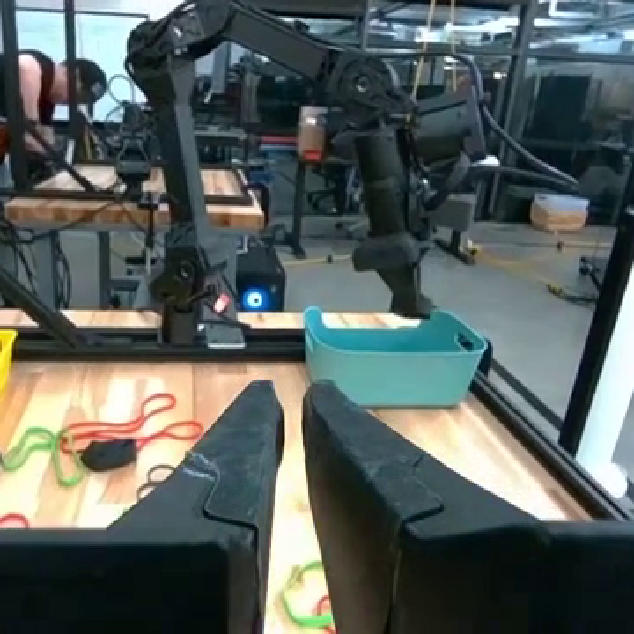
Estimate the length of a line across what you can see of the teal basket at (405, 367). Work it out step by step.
Actual span ≈ 17.4 cm
Opposite edges: (306, 357), (479, 359)
Span in the image = √((479 − 306)² + (359 − 357)²) = 173 px
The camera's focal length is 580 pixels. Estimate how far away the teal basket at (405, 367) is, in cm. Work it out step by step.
Distance from the camera = focal length × actual span ÷ span in the image = 580 × 17.4 ÷ 173 = 58.3 cm
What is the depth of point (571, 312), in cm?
289.6
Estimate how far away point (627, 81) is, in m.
3.350
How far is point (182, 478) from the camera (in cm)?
6.9
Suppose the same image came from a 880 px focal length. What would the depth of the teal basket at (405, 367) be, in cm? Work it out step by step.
Distance from the camera = focal length × actual span ÷ span in the image = 880 × 17.4 ÷ 173 = 88.5 cm
